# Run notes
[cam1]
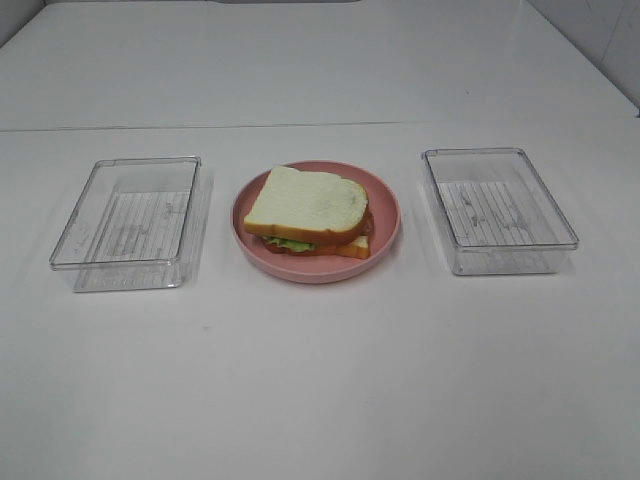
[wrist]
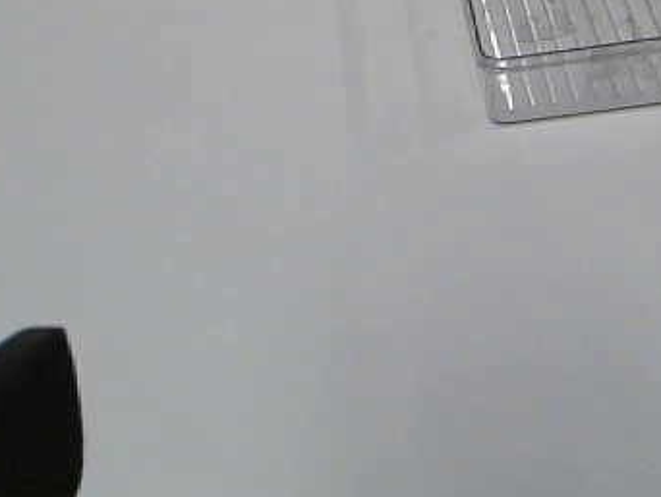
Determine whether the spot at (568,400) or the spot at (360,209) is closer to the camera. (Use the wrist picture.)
the spot at (568,400)

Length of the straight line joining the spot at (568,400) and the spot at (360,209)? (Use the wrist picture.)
0.129 m

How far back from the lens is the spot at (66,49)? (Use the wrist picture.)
0.529 m

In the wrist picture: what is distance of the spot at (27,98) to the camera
0.510 m

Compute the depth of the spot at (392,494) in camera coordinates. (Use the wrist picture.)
0.368 m

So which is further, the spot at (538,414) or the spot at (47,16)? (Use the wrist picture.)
the spot at (47,16)

